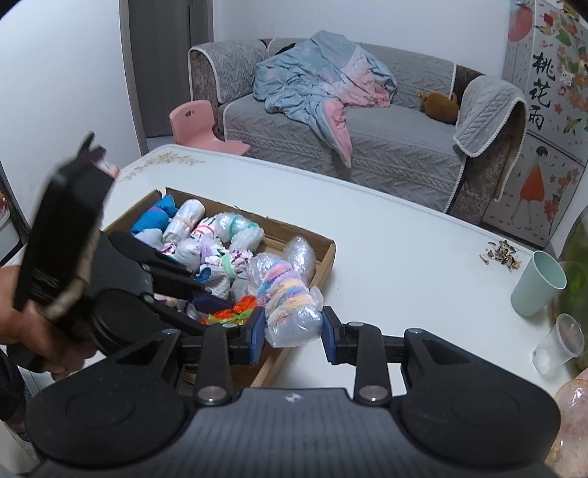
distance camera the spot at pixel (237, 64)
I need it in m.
Looking through the camera, the spot at pixel (237, 64) is about 1.111 metres away.
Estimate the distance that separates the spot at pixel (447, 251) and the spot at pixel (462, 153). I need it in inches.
distance from the spot at pixel (447, 251) to the spot at pixel (462, 153) is roughly 27.9 inches
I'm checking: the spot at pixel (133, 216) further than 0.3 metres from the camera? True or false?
true
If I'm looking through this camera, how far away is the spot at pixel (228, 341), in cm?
The depth of the spot at pixel (228, 341) is 9.9 centimetres.
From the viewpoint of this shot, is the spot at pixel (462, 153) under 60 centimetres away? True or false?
false
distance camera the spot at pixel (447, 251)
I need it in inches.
The camera is separated from the spot at pixel (447, 251) by 14.6 inches.
